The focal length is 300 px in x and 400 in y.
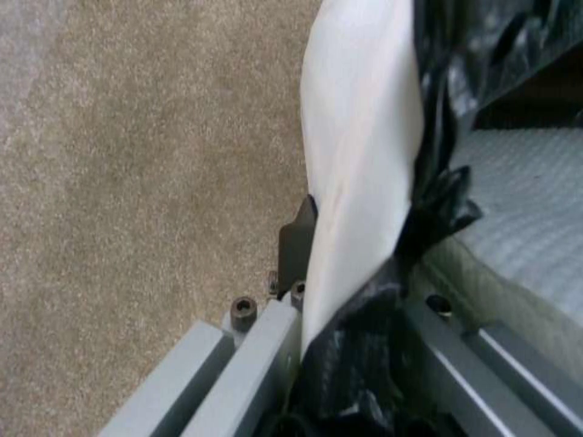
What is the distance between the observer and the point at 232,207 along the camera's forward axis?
295 millimetres

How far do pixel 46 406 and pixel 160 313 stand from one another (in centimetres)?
10.0

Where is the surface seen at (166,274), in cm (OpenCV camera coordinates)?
(-11.5, 3.9, 27.4)

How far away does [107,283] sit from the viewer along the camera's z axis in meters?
0.260

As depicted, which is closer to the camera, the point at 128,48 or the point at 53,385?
the point at 53,385

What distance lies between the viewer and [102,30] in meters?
0.273

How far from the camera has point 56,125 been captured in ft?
0.846

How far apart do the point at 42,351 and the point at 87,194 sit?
0.103 metres

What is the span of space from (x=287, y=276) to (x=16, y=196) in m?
0.269

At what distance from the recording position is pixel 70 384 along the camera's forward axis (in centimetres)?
24.7

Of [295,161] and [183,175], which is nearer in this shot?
[183,175]

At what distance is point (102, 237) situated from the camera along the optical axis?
26.2cm

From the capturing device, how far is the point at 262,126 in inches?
12.16

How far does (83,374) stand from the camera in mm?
250

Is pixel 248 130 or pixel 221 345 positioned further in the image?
pixel 248 130

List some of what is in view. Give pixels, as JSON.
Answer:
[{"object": "white wall", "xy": [359, 122]}]

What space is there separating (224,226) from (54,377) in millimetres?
168

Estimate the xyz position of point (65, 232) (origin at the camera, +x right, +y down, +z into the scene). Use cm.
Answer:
(-19.4, 1.0, 25.4)
